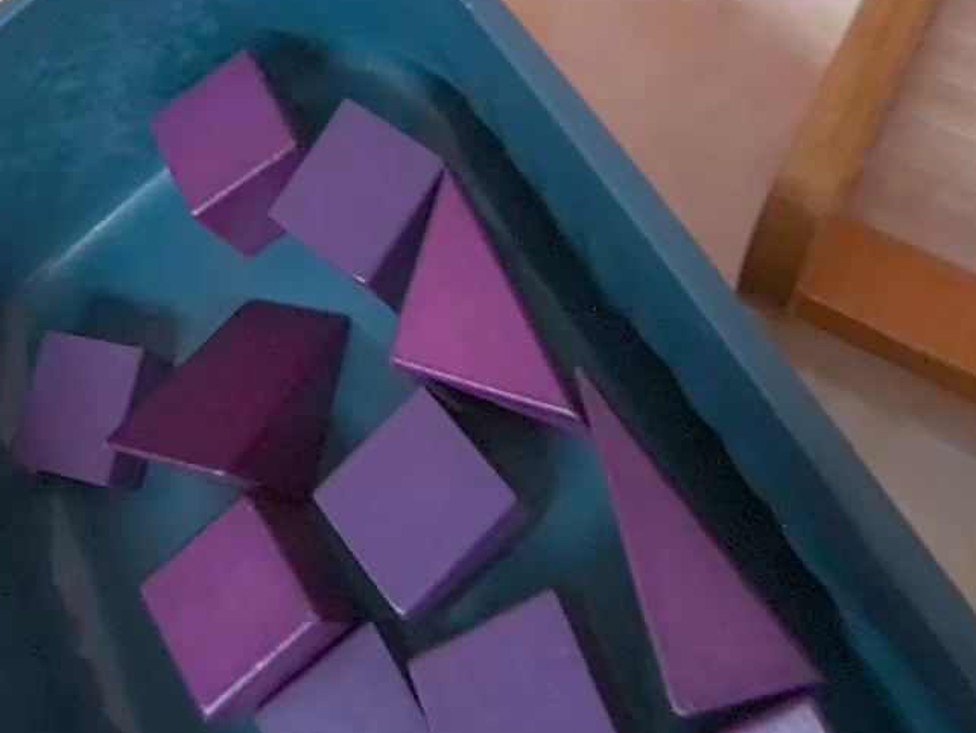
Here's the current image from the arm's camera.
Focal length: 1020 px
How far off is the purple brick seen at [517, 715] from whoever took this picture in cm?

18.0 centimeters

The matte dark-purple cube seen at [417, 499] width in cm?

3.0 centimeters

Checking: how far is the matte dark-purple cube seen at [417, 499] from my camera right now in cm?

19.6 centimeters

